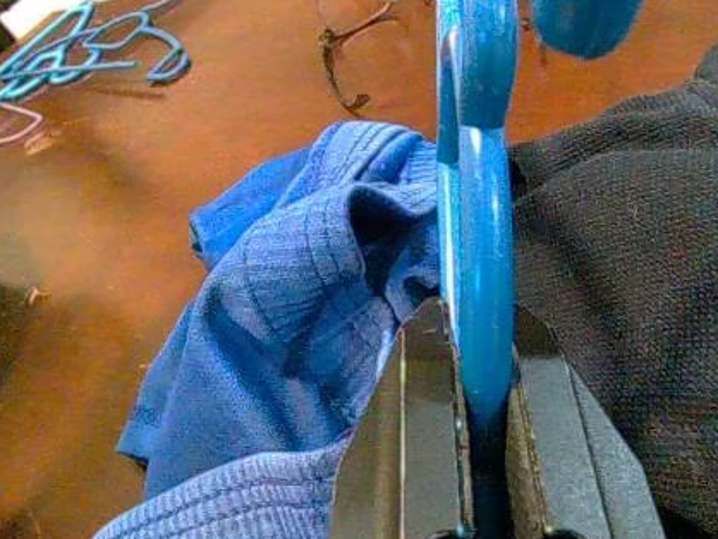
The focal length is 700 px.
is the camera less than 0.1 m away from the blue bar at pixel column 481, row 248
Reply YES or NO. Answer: YES.
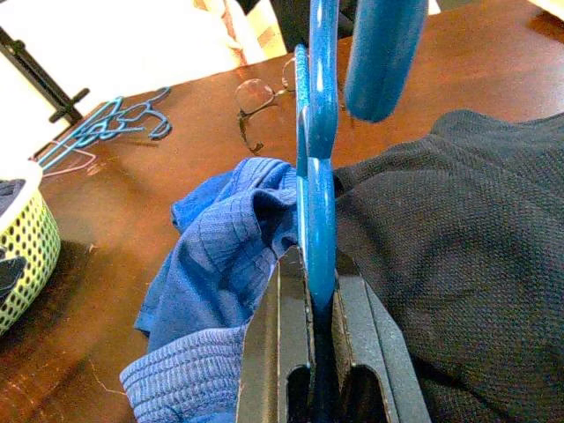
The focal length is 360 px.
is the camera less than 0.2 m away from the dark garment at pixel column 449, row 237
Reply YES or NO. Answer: YES.
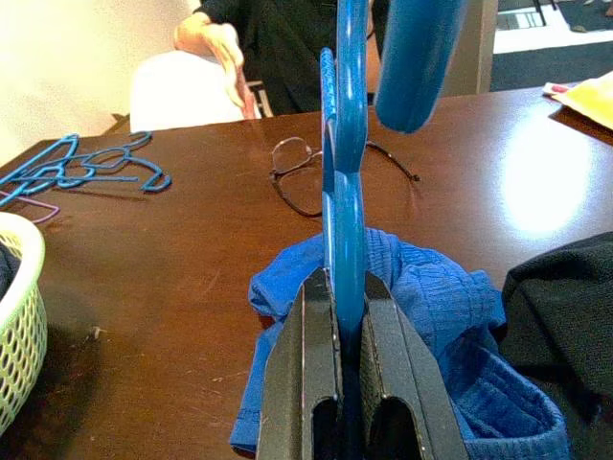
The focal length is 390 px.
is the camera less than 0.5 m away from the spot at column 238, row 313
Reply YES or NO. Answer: YES.
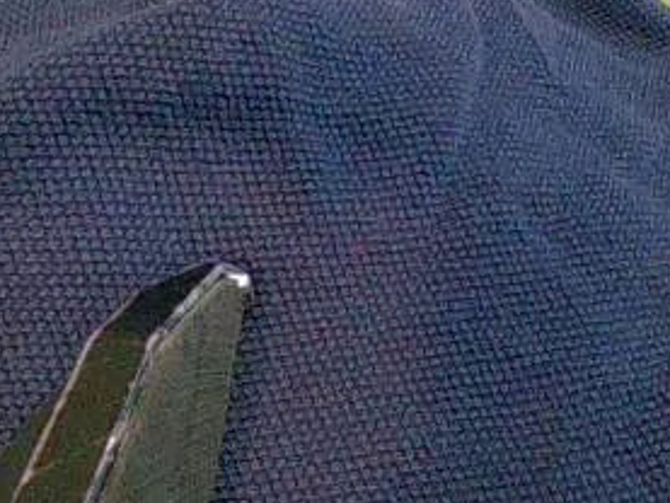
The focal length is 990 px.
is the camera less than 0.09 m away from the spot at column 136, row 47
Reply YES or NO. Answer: NO.
